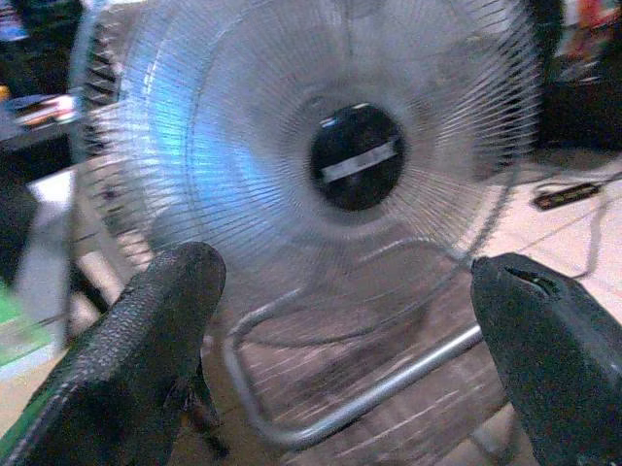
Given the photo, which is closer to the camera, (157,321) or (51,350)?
(157,321)

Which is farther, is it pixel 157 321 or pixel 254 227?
pixel 254 227

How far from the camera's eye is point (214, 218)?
27.3 centimetres

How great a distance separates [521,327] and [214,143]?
0.721 ft

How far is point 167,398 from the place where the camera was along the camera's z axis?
68mm

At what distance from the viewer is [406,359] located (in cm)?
50.3

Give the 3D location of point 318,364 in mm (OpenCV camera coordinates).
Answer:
(6, 174, 522)

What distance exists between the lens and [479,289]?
0.320 feet

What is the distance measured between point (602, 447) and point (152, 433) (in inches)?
2.78

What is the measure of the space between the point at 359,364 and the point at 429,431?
111mm

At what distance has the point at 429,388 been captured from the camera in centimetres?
47.9

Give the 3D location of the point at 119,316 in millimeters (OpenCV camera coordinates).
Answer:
(-33, 14, 66)

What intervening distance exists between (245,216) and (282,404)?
307 millimetres

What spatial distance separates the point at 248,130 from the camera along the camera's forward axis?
0.259 meters

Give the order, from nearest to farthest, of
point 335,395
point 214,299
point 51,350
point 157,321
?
point 157,321 → point 214,299 → point 51,350 → point 335,395

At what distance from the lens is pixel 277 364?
535 mm

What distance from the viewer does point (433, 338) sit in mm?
517

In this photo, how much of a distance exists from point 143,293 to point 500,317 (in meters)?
0.075

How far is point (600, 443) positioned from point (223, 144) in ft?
0.788

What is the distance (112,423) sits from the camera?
2.27 inches

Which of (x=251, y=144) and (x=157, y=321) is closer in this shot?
(x=157, y=321)

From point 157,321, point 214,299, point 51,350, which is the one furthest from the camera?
point 51,350

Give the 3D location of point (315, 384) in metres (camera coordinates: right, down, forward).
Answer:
(0.002, 0.192, 0.497)
